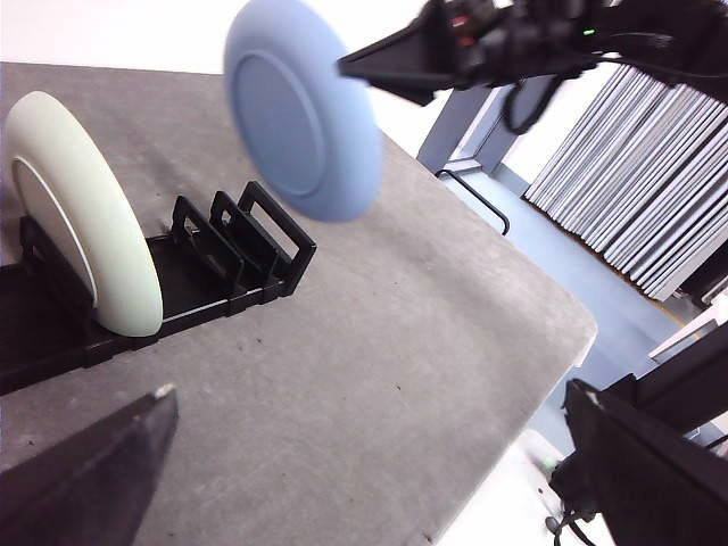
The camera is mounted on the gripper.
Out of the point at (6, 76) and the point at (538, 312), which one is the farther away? The point at (538, 312).
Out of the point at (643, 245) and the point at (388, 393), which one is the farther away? The point at (643, 245).
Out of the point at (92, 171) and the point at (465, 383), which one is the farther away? The point at (465, 383).
